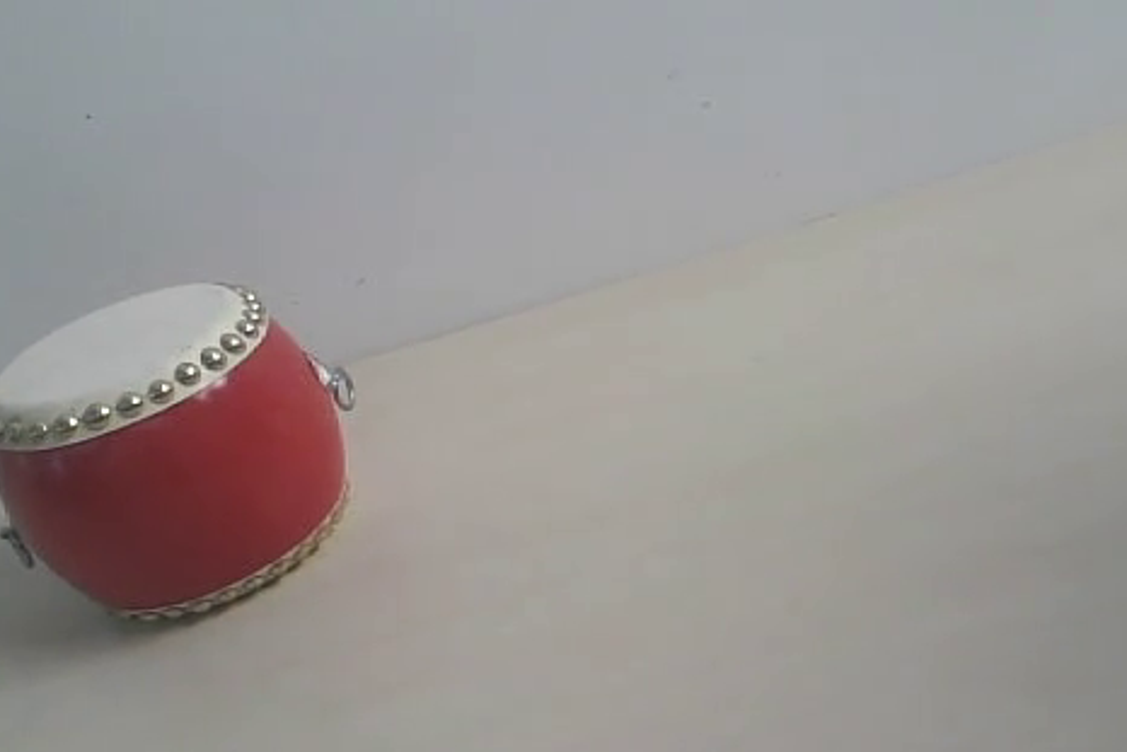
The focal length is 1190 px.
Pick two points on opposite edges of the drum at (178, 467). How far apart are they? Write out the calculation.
Real size ~ 13.7 cm
Edge pixels: (135, 299), (215, 606)
Size in the image = sqrt((215 - 135)**2 + (606 - 299)**2) = 317 px
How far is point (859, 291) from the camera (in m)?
0.590
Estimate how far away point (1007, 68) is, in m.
0.643
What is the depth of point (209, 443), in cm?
46.3
